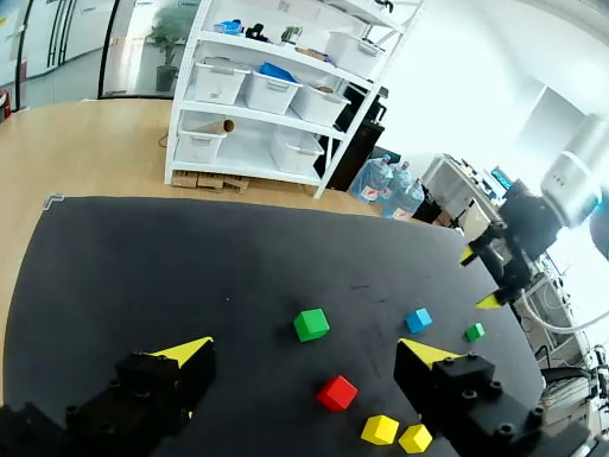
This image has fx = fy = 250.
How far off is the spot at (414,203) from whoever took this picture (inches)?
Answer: 80.1
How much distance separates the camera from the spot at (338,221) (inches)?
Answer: 20.4
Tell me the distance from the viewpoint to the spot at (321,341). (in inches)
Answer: 12.0
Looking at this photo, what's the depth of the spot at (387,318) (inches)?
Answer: 14.9
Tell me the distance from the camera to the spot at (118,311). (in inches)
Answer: 8.5
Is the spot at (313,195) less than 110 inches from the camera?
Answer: Yep.
